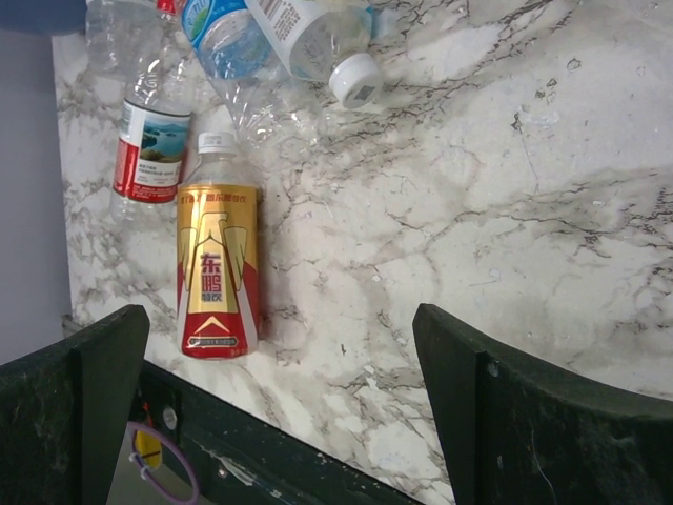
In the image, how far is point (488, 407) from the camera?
0.097 m

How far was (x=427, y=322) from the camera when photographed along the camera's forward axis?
0.139 metres

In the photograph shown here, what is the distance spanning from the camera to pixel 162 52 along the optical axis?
1.535 ft

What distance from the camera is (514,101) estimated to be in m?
0.253

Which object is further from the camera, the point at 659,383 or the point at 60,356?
the point at 659,383

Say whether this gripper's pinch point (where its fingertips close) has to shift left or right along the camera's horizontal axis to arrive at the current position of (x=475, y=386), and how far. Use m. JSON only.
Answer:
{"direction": "right", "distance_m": 0.050}

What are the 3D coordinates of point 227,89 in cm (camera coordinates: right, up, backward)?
(-9.4, 13.9, -38.5)

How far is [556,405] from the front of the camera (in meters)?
0.073

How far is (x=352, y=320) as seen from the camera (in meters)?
0.340

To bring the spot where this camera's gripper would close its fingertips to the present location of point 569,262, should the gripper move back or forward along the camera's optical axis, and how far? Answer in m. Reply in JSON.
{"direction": "forward", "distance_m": 0.096}

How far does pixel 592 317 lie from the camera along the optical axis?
24.0cm

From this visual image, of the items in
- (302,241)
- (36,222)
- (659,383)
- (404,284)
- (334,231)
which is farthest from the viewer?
(36,222)

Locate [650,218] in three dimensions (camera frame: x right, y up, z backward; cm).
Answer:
(14.4, 1.6, -22.0)

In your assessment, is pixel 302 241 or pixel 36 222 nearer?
pixel 302 241

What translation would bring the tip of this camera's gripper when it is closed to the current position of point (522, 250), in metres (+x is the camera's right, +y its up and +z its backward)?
(0.120, 0.020, -0.110)

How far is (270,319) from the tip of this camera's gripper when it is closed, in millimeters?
259

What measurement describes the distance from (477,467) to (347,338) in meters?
0.246

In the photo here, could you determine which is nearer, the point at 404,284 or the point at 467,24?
the point at 467,24

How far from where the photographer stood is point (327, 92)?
335 millimetres

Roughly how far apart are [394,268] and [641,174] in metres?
0.145

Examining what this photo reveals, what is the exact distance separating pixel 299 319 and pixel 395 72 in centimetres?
20.1

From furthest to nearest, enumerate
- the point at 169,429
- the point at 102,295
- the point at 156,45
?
1. the point at 102,295
2. the point at 169,429
3. the point at 156,45

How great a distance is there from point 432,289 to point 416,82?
0.130 meters

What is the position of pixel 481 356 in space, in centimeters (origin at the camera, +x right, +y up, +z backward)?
(3.1, -2.2, -10.0)

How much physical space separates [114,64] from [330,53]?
0.275 m

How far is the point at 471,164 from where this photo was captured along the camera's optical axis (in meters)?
0.272

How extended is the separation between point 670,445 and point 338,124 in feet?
0.993
